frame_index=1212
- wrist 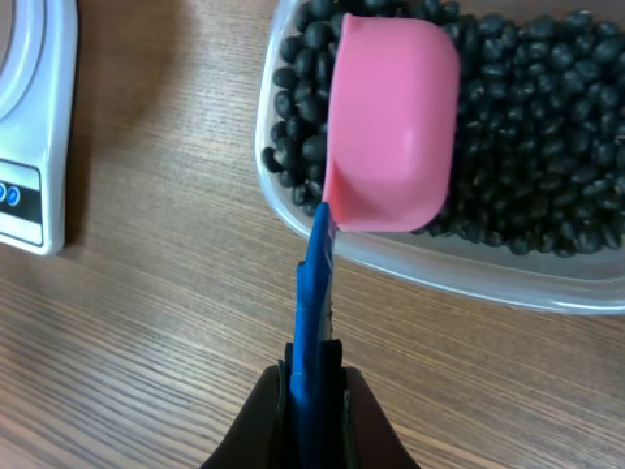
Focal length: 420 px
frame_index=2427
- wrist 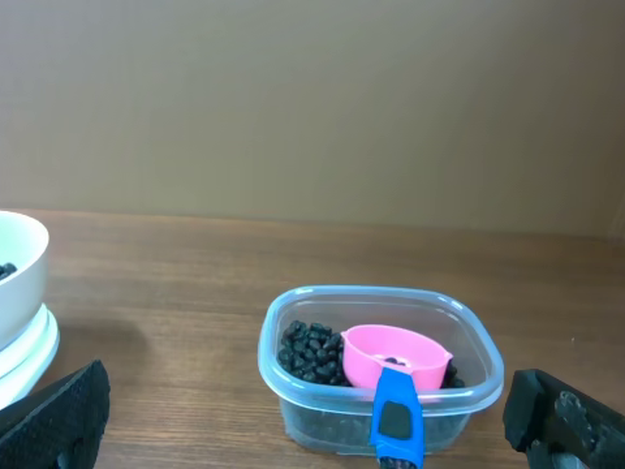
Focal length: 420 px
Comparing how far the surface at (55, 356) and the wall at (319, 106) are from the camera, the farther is the wall at (319, 106).
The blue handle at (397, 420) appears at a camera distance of 20 centimetres.
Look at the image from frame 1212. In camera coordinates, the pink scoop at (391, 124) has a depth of 13 centimetres.
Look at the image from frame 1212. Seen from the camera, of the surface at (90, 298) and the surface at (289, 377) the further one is the surface at (90, 298).
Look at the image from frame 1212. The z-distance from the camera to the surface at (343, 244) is 16 centimetres.
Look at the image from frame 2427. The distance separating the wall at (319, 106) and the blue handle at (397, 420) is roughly 45 centimetres.
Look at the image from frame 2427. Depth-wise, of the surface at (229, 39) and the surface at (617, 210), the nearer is the surface at (229, 39).
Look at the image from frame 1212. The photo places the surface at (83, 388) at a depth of 31 centimetres.
